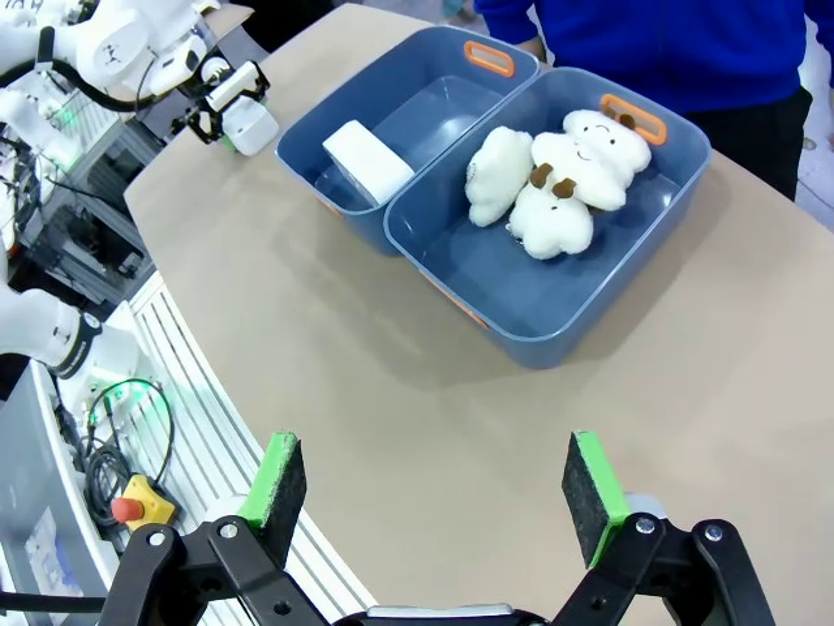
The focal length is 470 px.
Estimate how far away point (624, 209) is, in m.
0.447
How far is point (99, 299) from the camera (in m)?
1.662
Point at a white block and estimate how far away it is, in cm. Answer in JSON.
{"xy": [368, 159], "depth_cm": 46.8}
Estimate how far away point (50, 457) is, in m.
0.711
